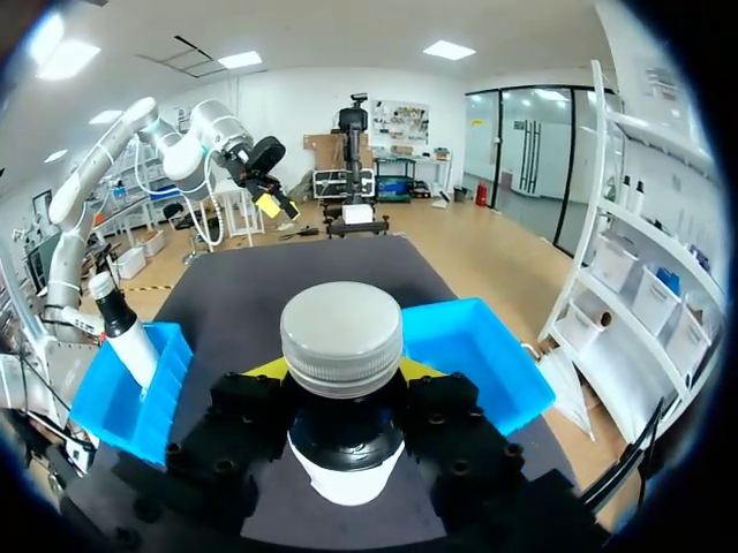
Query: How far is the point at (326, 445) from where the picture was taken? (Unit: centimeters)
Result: 8.5
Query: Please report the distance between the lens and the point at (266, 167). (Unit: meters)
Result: 0.434
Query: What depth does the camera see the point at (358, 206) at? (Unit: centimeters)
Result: 256.1
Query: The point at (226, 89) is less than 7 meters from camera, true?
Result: yes
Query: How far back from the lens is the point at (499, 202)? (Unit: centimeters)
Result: 368.2
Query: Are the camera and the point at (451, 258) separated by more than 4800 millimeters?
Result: no
